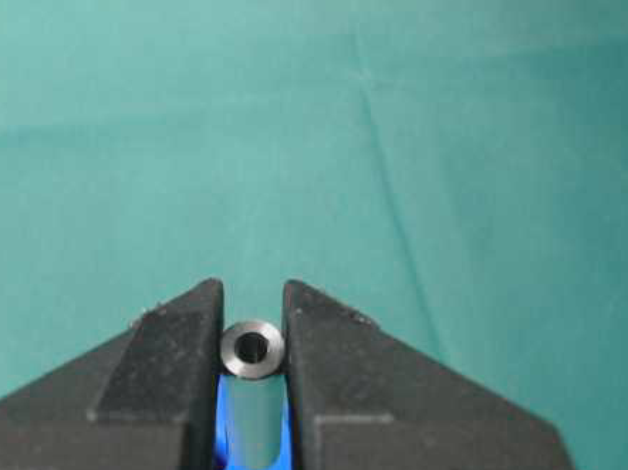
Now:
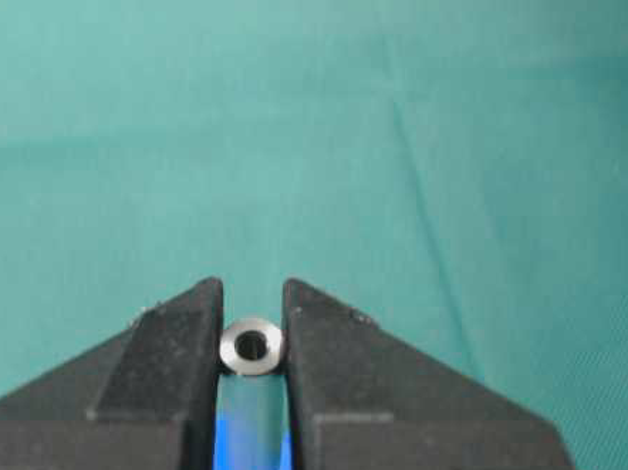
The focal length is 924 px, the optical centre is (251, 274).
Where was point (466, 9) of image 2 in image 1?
[433, 5]
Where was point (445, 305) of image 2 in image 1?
[407, 279]
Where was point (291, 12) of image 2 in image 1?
[268, 8]
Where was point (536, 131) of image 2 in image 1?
[495, 119]
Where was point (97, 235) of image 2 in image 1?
[85, 216]
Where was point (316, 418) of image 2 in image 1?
on the gripper
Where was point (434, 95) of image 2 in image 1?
[400, 86]
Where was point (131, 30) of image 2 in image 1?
[117, 25]
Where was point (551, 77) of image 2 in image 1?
[511, 68]
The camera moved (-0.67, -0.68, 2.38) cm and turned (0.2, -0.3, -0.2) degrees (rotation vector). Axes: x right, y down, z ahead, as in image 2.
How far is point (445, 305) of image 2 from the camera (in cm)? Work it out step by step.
In image 1: (407, 279)
Lens distortion: small
With the camera's turn undone = (407, 279) rotated by (-0.2, 0.3, 0.2) degrees = (412, 283)
Disparity in x = 412 - 445 = -33 px
Pixels from centre = 412 - 251 = 161 px
Depth = (focal length * move right - pixels from centre * move ahead) / disparity = (924 * (-0.67) - 161 * 2.38) / (-33) = (-619.08 - 383.18) / (-33) = -1002.26 / (-33) = 30.4 cm
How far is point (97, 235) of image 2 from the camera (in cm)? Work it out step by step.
In image 1: (85, 216)
Lens distortion: small
With the camera's turn undone = (85, 216) rotated by (-0.2, 0.3, 0.2) degrees = (90, 219)
Disparity in y = 219 - 235 = -16 px
Pixels from centre = 219 - 274 = -55 px
Depth = (focal length * move down - pixels from centre * move ahead) / disparity = (924 * (-0.68) - (-55) * 2.38) / (-16) = (-628.32 - (-130.9)) / (-16) = -497.42 / (-16) = 31.1 cm
